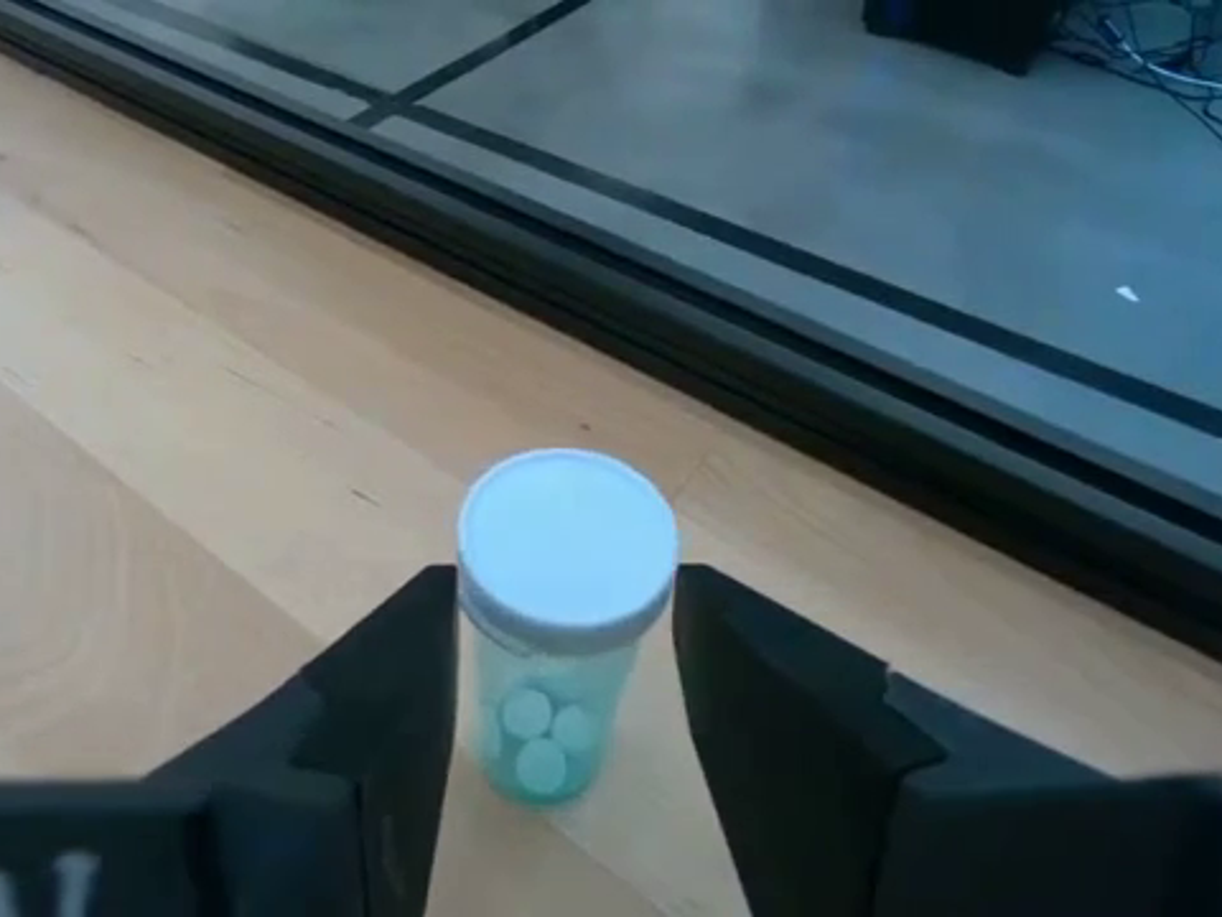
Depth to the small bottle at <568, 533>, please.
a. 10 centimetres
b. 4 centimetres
a
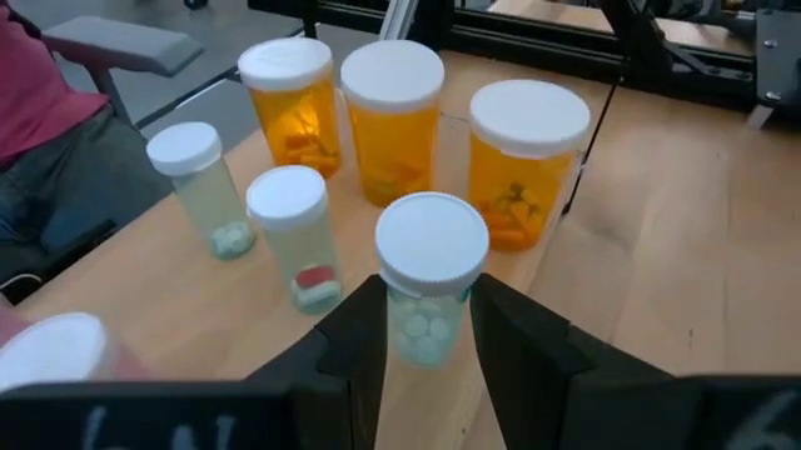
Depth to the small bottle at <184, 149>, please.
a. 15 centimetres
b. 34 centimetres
a
